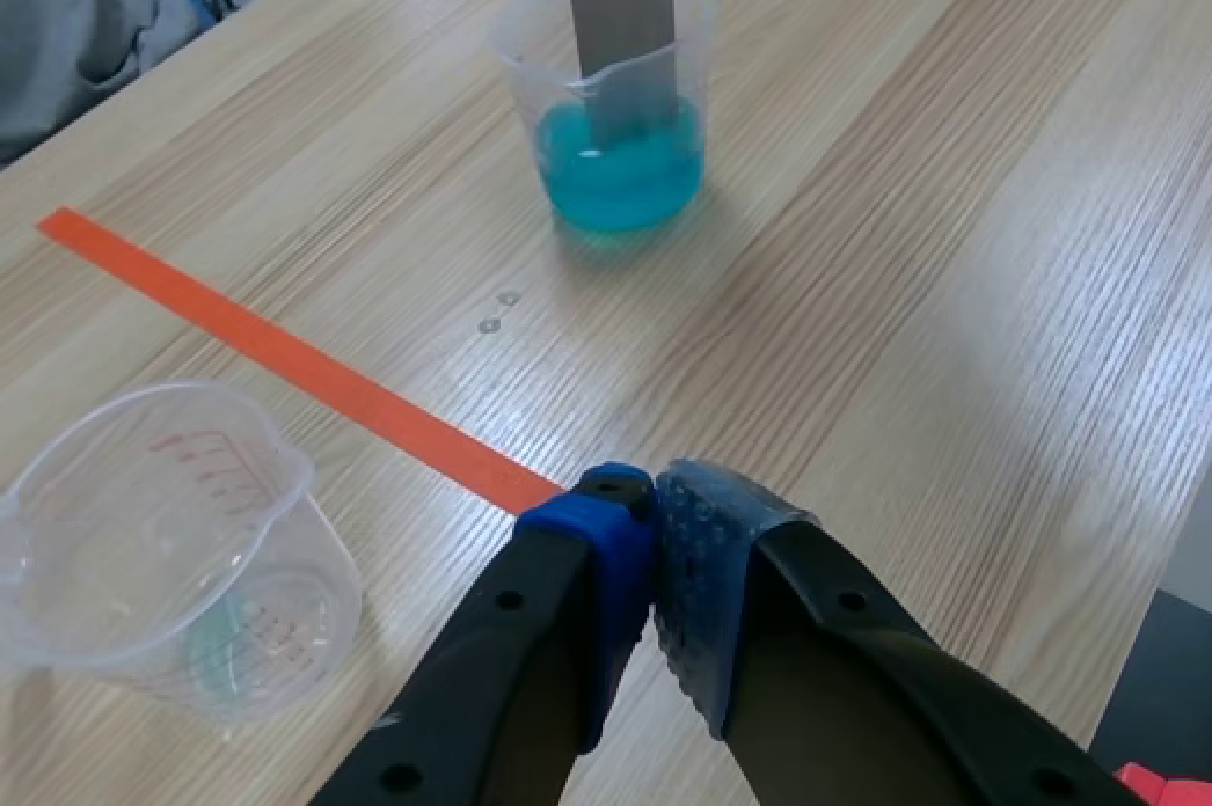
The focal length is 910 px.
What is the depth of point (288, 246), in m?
0.448
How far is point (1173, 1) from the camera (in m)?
0.483
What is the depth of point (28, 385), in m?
0.415
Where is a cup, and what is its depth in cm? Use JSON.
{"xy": [612, 133], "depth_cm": 37.5}
